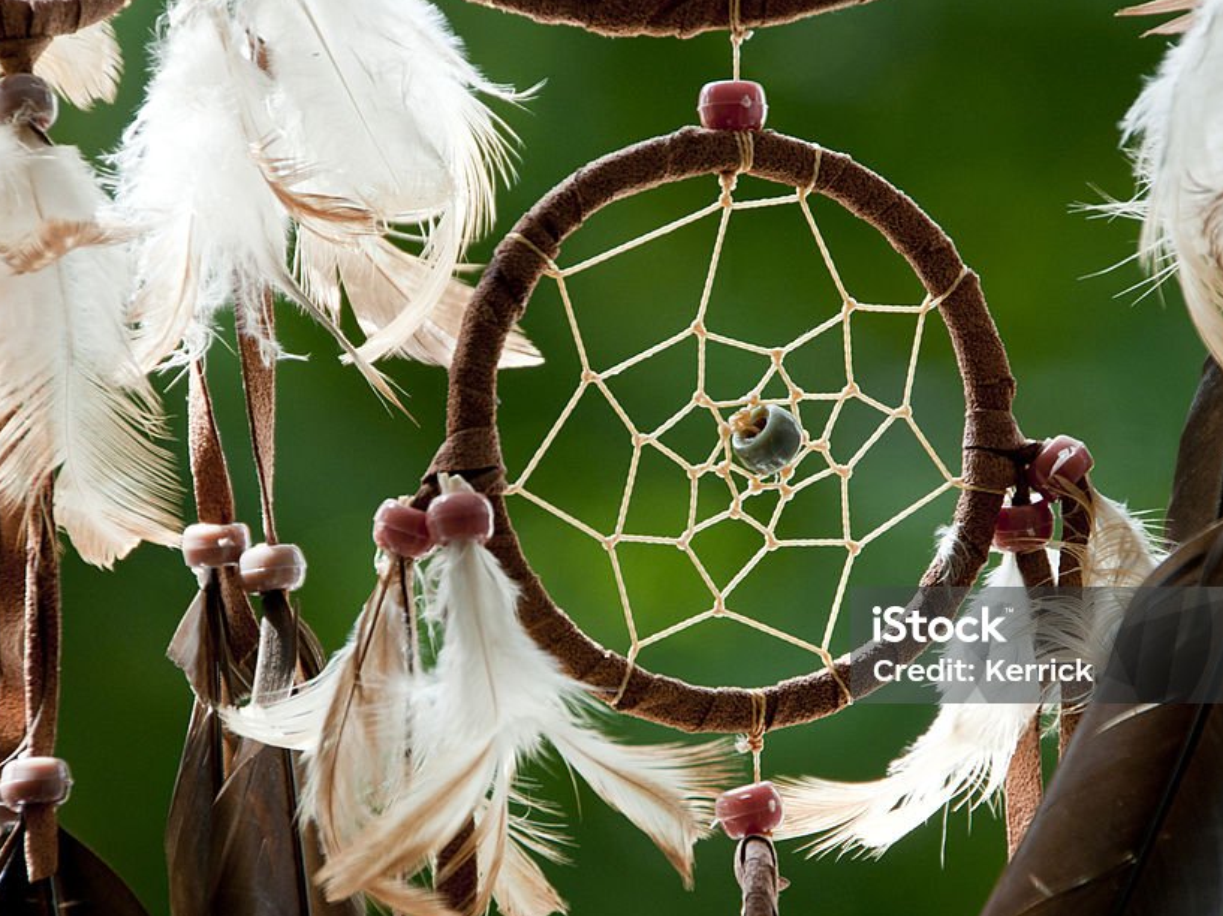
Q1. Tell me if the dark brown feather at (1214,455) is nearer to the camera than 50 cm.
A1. Yes

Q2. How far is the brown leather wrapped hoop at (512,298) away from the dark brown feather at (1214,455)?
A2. 10.4 cm

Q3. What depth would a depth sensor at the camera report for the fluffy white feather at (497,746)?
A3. 31.6 cm

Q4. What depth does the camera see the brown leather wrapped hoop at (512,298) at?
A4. 33.2 cm

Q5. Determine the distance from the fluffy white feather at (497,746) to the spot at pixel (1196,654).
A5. 9.4 cm

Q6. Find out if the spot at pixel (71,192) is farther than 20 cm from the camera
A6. Yes

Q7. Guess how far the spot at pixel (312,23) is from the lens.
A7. 33.6 cm

